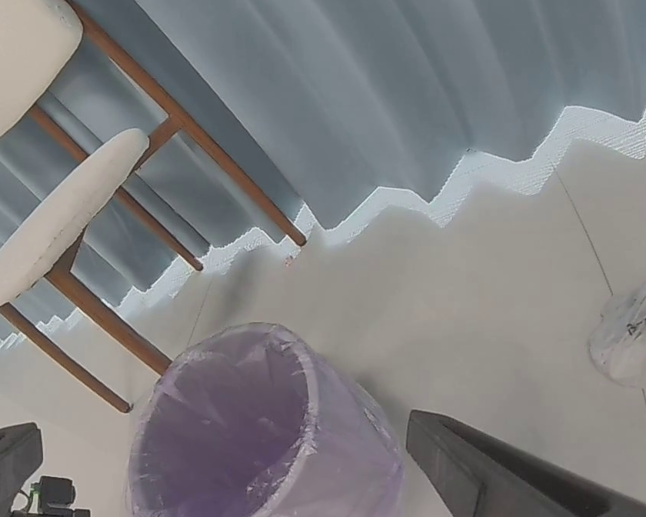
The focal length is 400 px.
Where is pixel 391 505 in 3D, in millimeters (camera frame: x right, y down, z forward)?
(65, 209, 316)

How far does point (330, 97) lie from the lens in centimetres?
66.4

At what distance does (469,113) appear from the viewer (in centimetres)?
64.8

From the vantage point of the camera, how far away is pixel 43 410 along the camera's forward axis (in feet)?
3.388

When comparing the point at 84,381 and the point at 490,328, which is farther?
the point at 84,381

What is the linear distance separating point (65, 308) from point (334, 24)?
51.86 inches

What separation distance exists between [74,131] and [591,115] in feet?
3.372

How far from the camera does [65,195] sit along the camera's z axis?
461mm

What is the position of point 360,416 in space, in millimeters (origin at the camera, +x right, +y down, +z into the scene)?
(35, 134, 336)

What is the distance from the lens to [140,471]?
1.160ft

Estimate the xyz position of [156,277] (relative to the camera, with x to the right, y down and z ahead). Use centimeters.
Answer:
(-47.5, 5.8, 107.9)

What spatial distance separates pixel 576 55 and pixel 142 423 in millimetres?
797

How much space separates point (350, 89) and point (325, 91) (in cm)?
7.5

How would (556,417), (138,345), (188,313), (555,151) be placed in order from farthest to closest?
1. (188,313)
2. (555,151)
3. (138,345)
4. (556,417)

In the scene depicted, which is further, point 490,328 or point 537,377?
point 490,328

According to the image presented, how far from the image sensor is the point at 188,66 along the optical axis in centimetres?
64.8

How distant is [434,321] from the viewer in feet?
1.943

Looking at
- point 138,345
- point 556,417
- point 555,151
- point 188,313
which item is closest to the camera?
point 556,417

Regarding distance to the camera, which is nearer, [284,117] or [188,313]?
[284,117]

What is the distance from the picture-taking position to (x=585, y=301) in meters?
0.478

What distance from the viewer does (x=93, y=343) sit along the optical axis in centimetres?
111.7

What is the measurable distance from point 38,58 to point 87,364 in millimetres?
884

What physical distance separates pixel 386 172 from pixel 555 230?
0.314 meters
